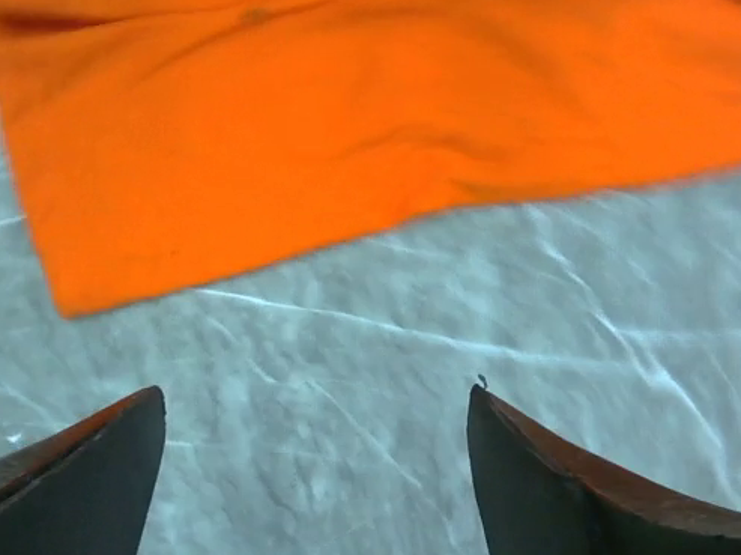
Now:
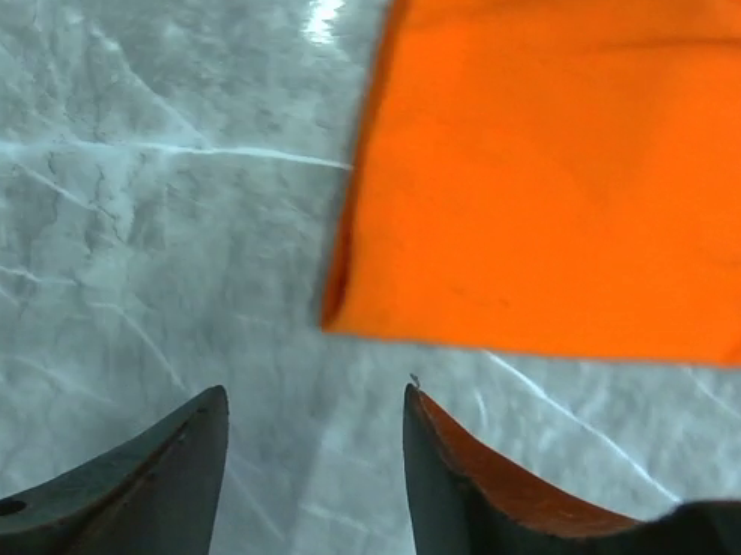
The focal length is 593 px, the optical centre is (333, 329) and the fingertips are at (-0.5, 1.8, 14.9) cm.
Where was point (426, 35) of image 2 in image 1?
[18, 124]
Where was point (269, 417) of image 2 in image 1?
[71, 389]
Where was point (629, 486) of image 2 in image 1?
[390, 343]
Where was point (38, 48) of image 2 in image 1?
out of view
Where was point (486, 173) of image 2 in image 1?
[111, 181]
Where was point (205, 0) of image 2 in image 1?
out of view
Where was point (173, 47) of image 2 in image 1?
out of view
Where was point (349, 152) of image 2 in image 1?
[21, 207]
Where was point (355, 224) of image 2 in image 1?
[39, 247]
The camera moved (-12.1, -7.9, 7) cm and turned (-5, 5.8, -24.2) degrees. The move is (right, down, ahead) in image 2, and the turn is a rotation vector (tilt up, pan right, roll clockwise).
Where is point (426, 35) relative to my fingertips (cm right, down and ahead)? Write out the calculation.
In image 1: (18, 124)
Lens distortion: small
Corrected for the turn = (18, 124) rotated by (5, -5.8, 24.2) degrees = (59, -85)
Disparity in x = 59 - 426 = -367 px
Pixels from centre = 59 - 333 = -274 px
Depth = (focal length * move right - pixels from centre * move ahead) / disparity = (593 * (-12.1) - (-274) * 7) / (-367) = (-7175.3 - (-1918)) / (-367) = -5257.3 / (-367) = 14.3 cm
Right of the camera = (x - centre x) * depth / focal length = (426 - 333) * 14.3 / 593 = 2.2 cm
Down from the camera = (y - centre y) * depth / focal length = (35 - 329) * 14.3 / 593 = -7.1 cm
From the fingertips = (right, down, depth) - fingertips = (2.2, -7.1, 14.3) - (-0.5, 1.8, 14.9) = (2.7, -8.9, -0.6) cm
Is that point where the fingertips would close? no
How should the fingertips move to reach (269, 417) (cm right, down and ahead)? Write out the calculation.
In image 1: (71, 389)
Lens distortion: small
Corrected for the turn = (71, 389) rotated by (5, -5.8, 24.2) degrees = (6, 209)
Disparity in x = 6 - 269 = -263 px
Pixels from centre = 6 - 333 = -327 px
Depth = (focal length * move right - pixels from centre * move ahead) / disparity = (593 * (-12.1) - (-327) * 7) / (-263) = (-7175.3 - (-2289)) / (-263) = -4886.3 / (-263) = 18.6 cm
Right of the camera = (x - centre x) * depth / focal length = (269 - 333) * 18.6 / 593 = -2.0 cm
Down from the camera = (y - centre y) * depth / focal length = (417 - 329) * 18.6 / 593 = 2.8 cm
From the fingertips = (right, down, depth) - fingertips = (-2.0, 2.8, 18.6) - (-0.5, 1.8, 14.9) = (-1.5, 1.0, 3.7) cm
Is that point where the fingertips would close? no
